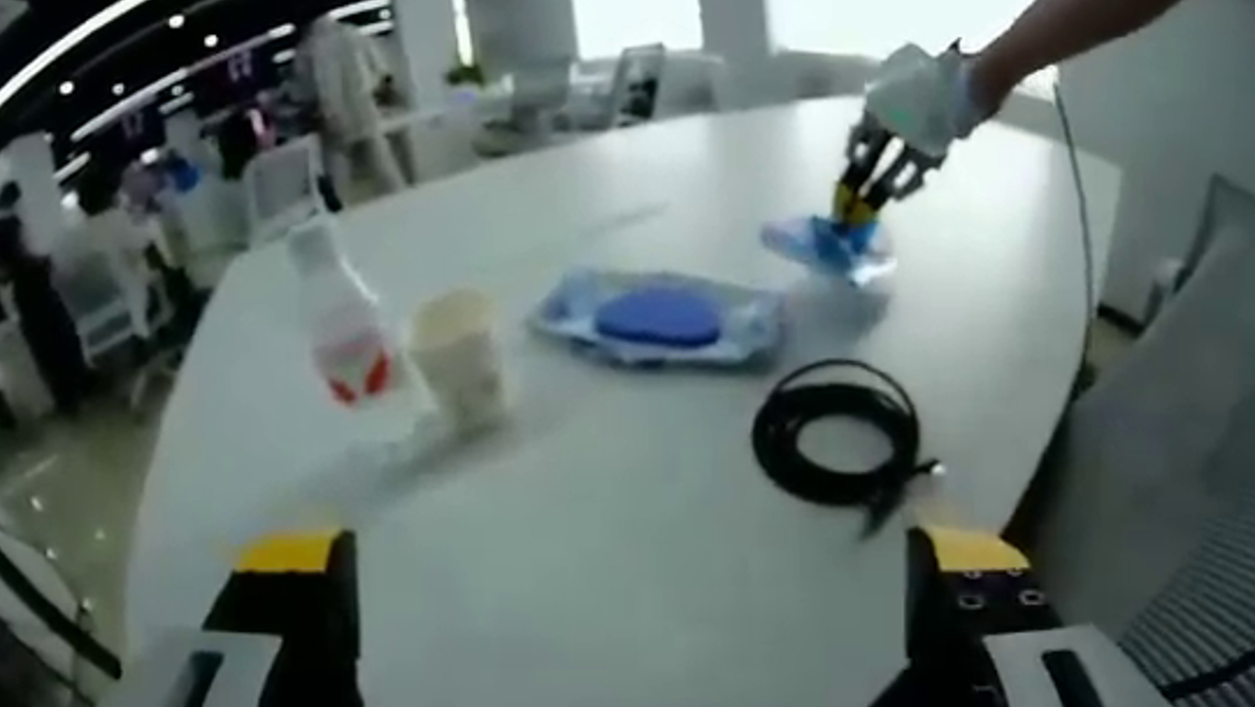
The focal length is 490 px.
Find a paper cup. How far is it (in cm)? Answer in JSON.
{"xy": [454, 329], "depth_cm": 31.6}
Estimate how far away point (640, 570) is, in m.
0.238
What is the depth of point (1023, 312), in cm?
38.5
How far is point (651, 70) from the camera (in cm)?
250.0
